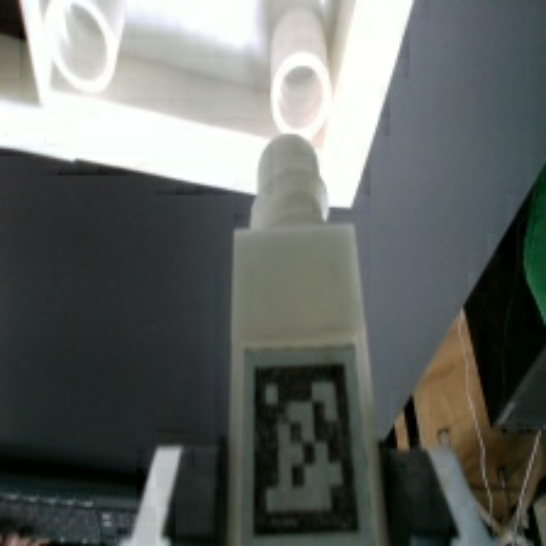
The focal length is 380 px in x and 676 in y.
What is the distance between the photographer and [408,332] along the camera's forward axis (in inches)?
14.96

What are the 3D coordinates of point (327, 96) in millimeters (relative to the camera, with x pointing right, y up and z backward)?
(28, 53, -212)

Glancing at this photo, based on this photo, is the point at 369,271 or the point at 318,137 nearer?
the point at 318,137

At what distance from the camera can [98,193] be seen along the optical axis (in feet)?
0.917

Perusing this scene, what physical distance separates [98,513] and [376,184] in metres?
0.428

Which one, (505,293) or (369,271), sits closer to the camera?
(369,271)

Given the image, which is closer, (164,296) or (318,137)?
(318,137)

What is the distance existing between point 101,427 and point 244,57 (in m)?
0.328

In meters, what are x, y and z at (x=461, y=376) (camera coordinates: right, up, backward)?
(0.766, -0.252, -1.602)

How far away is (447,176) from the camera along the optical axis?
11.29 inches

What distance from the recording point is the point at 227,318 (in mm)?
357

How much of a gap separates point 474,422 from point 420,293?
1705 mm

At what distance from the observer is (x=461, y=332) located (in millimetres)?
1447

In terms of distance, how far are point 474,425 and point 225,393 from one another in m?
1.753

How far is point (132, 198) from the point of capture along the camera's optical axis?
0.283m

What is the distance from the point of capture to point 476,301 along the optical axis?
3.994 ft

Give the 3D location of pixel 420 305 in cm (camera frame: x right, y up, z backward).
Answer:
(13.4, -2.0, -36.0)

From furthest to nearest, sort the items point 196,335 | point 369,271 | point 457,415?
point 457,415, point 196,335, point 369,271

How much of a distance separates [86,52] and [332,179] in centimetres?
14.5

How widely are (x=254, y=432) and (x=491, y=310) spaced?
4.108 feet

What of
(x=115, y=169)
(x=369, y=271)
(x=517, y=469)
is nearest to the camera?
(x=115, y=169)

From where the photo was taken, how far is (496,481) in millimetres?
2241

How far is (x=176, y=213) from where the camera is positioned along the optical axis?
0.292m
